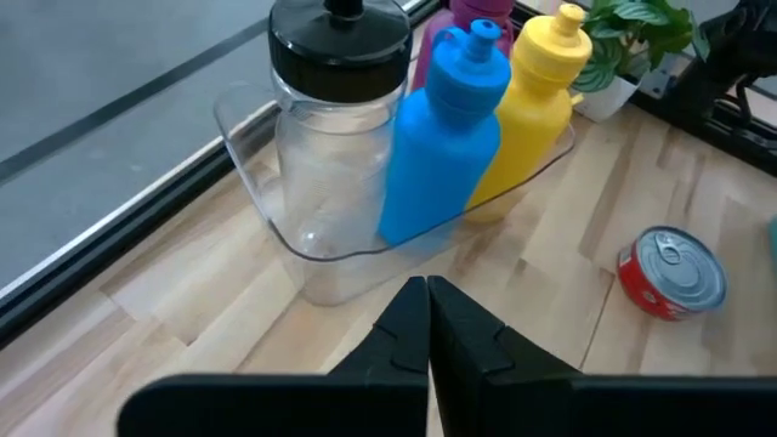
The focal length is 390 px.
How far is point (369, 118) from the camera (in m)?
0.191
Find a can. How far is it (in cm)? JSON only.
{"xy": [670, 268], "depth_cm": 35.4}
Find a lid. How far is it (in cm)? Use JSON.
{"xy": [341, 40], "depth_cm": 16.6}
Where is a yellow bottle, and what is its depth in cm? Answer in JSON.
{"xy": [551, 49], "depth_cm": 24.3}
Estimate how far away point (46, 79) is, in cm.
144.4
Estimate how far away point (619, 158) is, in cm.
47.0
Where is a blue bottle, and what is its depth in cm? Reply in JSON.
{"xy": [446, 126], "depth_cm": 24.3}
